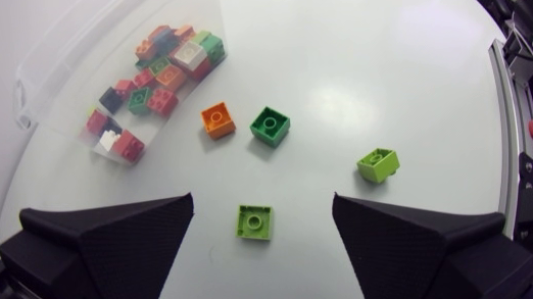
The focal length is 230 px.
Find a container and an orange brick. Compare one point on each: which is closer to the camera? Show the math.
Container: at (136, 40), depth ≈ 18.6 cm
Orange brick: at (217, 122), depth ≈ 26.1 cm
Depths: 18.6 < 26.1
Closer: container
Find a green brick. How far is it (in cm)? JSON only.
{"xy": [254, 215], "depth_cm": 20.6}
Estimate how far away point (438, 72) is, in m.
0.27
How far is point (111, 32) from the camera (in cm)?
15.2
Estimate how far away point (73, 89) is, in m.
0.15
